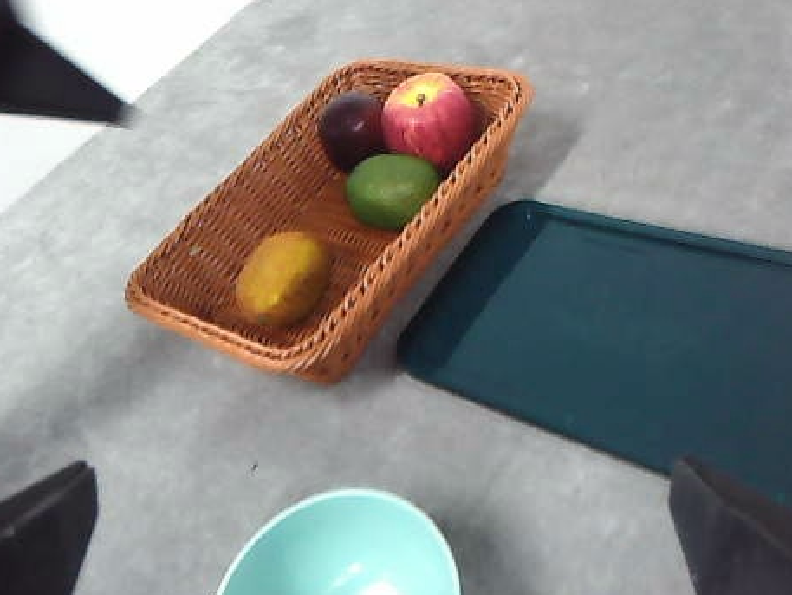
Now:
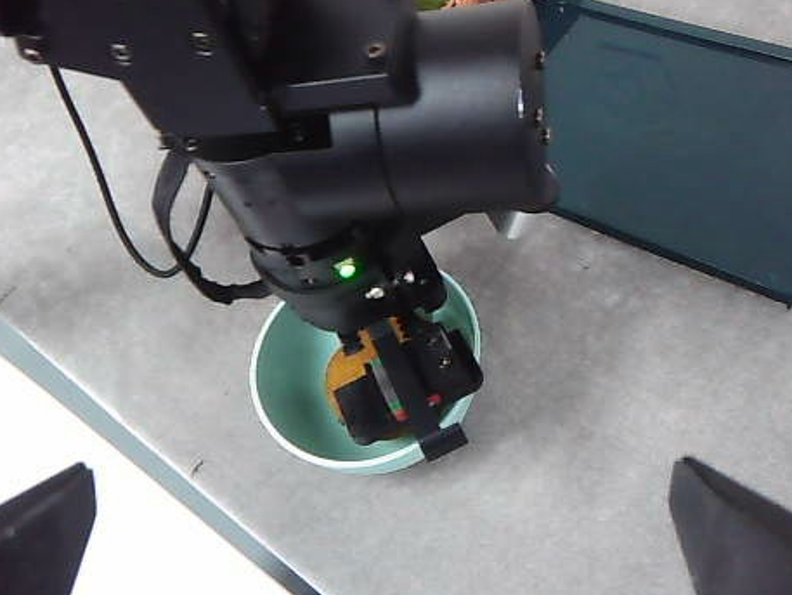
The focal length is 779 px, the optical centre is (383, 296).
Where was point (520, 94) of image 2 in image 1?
moved
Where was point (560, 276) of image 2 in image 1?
[550, 500]
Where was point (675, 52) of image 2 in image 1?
[646, 254]
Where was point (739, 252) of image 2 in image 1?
[740, 468]
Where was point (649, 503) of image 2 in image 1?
out of view
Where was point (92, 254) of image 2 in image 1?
hidden
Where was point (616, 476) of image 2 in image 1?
out of view
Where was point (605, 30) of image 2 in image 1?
[574, 234]
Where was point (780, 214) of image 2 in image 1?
[778, 423]
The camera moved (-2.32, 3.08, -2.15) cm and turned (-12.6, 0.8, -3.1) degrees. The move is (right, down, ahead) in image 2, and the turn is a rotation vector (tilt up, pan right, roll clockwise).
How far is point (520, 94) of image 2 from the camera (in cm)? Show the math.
Match in image 1: it moved, so can't triangulate
Depth by eye ≈ 21.8 cm
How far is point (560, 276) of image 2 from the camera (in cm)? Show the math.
Match in image 1: (550, 500)
Lens distortion: small
With the camera's turn undone = (550, 500) rotated by (12.6, -0.8, 3.1) degrees = (527, 332)
Shift in y = 332 − 276 = 56 px
Pixels from centre = 332 − 296 = 36 px
Depth = (focal length × move down − pixels from centre × move ahead) ÷ shift = (779 × 3.08 − 36 × (-2.15)) ÷ 56 = (2399.32 − (-77.4)) ÷ 56 = 2476.72 ÷ 56 = 44.2 cm
